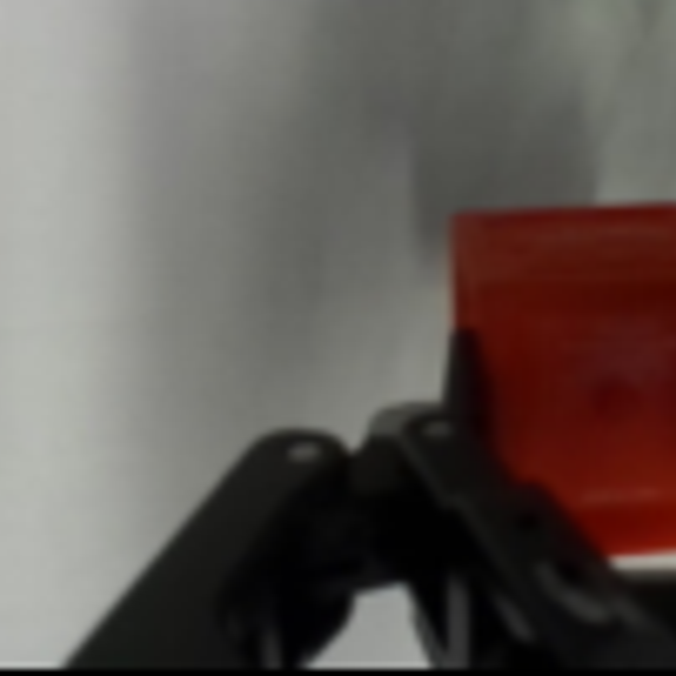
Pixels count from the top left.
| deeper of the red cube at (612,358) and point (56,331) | Point (56,331). |
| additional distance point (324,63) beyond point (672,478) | 102 mm. |
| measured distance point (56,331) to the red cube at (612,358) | 195 mm. |
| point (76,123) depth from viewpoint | 251 mm. |
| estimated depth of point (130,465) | 291 mm. |
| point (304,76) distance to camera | 241 mm. |
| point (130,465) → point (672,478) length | 199 mm. |
